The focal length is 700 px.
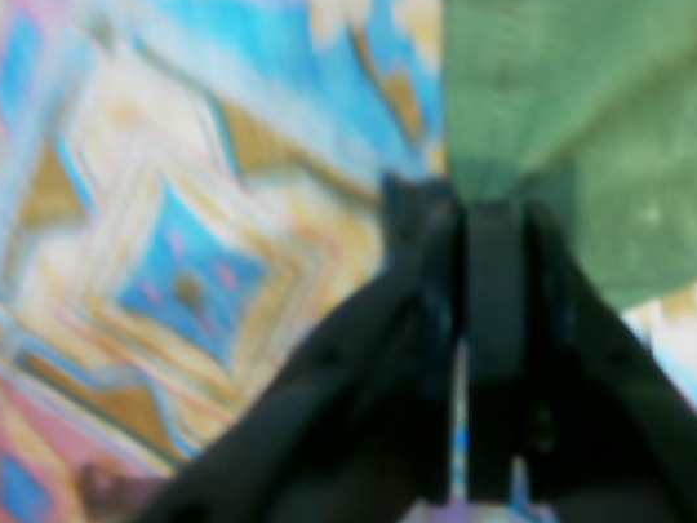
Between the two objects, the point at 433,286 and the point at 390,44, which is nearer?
the point at 433,286

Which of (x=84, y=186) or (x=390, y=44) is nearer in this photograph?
(x=390, y=44)

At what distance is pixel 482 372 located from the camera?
9.1 cm

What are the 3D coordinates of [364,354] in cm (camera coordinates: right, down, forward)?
(0.2, 1.1, 8.5)

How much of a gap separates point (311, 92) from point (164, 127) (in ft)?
0.105

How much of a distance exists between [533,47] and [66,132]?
0.318ft

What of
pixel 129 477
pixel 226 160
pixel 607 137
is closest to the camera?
pixel 607 137

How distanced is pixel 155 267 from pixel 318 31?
6.1cm

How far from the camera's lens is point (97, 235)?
0.532 ft

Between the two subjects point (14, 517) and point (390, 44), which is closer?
point (390, 44)

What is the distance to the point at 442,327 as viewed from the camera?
0.306 ft

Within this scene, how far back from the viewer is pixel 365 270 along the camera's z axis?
144mm

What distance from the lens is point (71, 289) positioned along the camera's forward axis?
6.60 inches

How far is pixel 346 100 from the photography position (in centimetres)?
13.7

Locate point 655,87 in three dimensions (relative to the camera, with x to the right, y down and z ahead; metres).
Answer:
(0.053, -0.030, 0.114)

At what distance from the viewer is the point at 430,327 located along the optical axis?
0.092 m

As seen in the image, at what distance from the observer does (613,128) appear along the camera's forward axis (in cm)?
11.8

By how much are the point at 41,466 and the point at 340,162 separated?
0.351 feet

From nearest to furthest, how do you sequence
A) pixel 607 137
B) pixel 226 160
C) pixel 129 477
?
pixel 607 137
pixel 226 160
pixel 129 477

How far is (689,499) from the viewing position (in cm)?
5.9

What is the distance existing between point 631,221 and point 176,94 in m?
0.092

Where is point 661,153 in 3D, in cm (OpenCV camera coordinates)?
(5.5, -1.9, 11.6)

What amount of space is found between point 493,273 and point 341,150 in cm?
5.6
